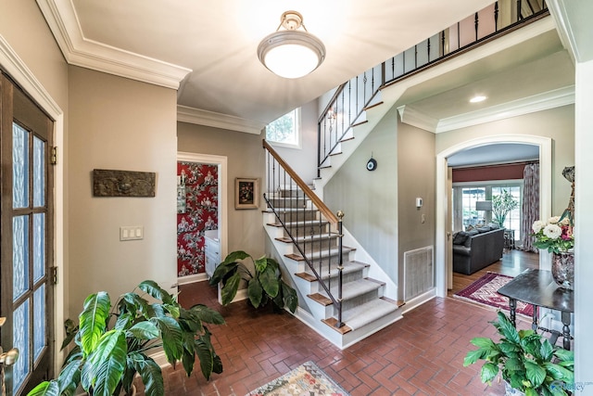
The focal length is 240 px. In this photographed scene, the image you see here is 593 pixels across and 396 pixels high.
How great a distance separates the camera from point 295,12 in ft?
4.93

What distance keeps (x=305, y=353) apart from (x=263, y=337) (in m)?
0.50

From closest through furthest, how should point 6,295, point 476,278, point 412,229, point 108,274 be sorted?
point 6,295, point 108,274, point 412,229, point 476,278

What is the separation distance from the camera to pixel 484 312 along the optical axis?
10.3 feet

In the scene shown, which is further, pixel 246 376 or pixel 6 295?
pixel 246 376

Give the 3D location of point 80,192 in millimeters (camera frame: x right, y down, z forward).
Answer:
(-1636, -42, 1838)

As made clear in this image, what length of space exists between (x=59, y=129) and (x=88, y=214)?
63 cm

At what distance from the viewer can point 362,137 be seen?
137 inches

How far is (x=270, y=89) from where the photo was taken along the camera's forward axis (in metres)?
2.54

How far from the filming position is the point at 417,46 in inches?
130

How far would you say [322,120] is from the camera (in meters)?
5.05

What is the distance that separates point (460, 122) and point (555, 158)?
1.10m

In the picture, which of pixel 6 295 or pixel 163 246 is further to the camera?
pixel 163 246

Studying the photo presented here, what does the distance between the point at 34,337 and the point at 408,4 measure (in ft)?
9.51

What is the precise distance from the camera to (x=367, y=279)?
333 cm

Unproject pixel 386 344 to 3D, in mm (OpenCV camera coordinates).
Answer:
(911, 1476, 2451)

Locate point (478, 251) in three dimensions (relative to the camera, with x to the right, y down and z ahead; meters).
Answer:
(3.69, 1.09, 4.93)

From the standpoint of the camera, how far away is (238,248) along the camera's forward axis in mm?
3479

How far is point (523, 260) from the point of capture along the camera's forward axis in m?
5.93

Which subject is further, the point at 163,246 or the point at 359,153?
the point at 359,153

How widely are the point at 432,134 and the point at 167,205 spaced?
367 centimetres

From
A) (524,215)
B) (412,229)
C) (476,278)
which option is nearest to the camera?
(412,229)

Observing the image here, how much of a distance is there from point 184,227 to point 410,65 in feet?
14.9
